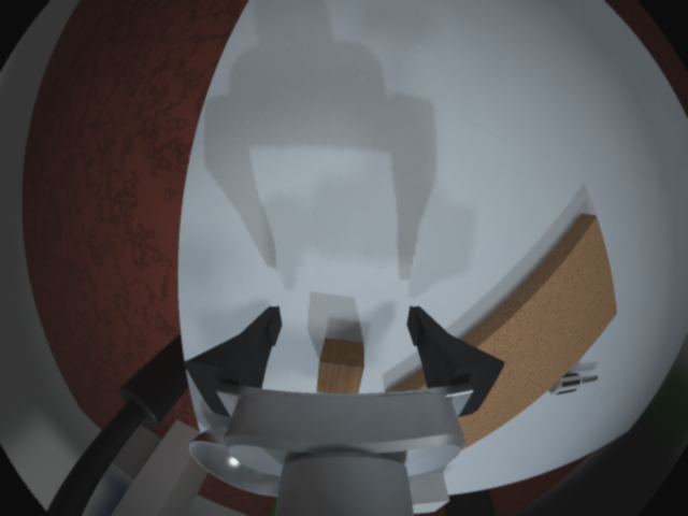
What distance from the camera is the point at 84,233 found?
974 millimetres

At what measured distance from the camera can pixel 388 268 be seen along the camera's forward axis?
17.3cm

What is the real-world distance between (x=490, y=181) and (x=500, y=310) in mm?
104

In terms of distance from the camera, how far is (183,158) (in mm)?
837

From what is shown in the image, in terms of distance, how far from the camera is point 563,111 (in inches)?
4.98

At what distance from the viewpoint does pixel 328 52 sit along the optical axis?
135mm

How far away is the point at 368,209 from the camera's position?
6.45 inches

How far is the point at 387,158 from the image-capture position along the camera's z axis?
0.154 m

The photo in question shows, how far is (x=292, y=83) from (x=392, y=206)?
0.118 meters

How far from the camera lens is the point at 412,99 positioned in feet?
0.466

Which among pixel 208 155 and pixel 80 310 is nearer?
pixel 208 155

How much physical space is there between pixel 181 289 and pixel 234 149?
13.5 cm

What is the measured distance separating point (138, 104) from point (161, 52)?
31.9 cm

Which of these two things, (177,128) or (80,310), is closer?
(177,128)

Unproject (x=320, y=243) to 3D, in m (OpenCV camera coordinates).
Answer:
(-0.016, -0.010, 0.172)

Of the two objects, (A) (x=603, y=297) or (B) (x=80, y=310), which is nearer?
(A) (x=603, y=297)

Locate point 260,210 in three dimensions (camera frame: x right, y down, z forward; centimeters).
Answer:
(-6.1, -3.5, 16.8)
